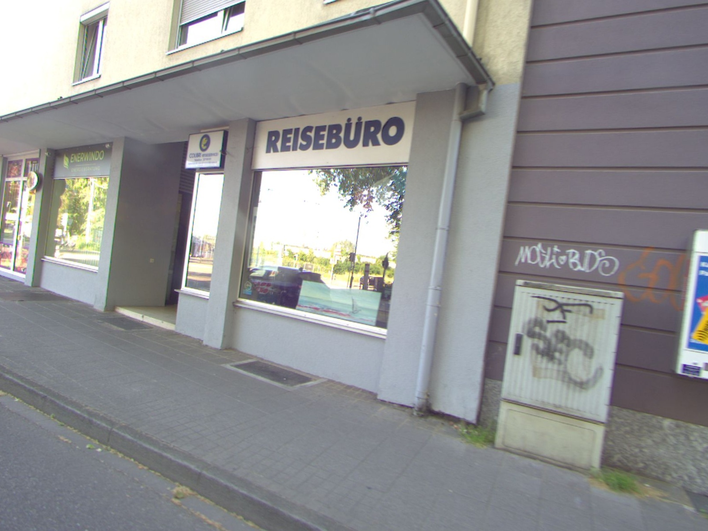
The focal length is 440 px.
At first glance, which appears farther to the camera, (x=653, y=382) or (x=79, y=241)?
(x=79, y=241)

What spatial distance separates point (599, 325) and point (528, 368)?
0.62 metres

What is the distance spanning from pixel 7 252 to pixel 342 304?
1084 cm

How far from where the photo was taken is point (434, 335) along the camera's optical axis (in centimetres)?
419

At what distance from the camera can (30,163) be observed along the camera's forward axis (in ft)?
35.3

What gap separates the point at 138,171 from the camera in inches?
323

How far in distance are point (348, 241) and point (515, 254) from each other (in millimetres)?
5706

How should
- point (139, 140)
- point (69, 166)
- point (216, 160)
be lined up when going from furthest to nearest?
1. point (69, 166)
2. point (139, 140)
3. point (216, 160)

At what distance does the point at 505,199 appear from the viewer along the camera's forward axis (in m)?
4.03

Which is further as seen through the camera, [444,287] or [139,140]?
[139,140]

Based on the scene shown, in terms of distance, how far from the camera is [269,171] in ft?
19.6

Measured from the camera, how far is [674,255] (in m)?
3.57

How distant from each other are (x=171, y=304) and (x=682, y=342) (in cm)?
867

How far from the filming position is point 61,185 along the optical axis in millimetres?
10226

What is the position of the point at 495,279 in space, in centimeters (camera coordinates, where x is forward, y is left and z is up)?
(403, -128, -13)

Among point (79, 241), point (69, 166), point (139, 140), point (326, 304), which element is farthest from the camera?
point (79, 241)

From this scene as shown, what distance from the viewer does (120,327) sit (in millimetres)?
6885

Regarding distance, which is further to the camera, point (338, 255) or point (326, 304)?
point (338, 255)

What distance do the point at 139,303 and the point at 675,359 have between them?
27.4 ft

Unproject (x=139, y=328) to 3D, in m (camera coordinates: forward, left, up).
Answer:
(6.96, 3.52, -0.99)

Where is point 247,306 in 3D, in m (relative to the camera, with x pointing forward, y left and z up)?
(6.01, 1.48, -0.56)

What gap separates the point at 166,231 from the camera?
879 cm

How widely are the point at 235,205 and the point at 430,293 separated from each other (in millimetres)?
3132
